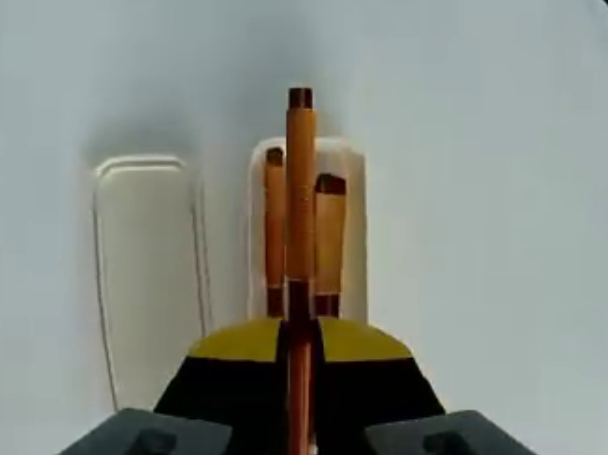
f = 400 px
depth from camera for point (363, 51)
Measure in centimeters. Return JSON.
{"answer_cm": 19.7}

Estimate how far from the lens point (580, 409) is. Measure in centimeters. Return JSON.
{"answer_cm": 20.8}

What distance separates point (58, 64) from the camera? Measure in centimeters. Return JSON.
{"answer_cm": 17.6}

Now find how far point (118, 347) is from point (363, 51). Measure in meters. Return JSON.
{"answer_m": 0.200}

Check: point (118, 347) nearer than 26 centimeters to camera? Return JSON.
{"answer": true}

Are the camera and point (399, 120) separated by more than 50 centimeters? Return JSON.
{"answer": false}

